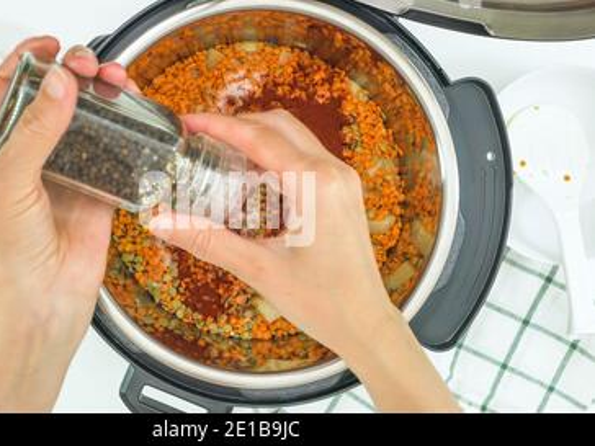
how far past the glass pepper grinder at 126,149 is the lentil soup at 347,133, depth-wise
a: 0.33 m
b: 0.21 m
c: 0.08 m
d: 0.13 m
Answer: d
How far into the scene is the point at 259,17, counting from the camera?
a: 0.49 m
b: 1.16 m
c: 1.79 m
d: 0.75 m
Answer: d
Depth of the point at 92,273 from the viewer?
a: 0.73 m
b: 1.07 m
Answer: a
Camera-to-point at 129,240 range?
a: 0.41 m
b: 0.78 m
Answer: b
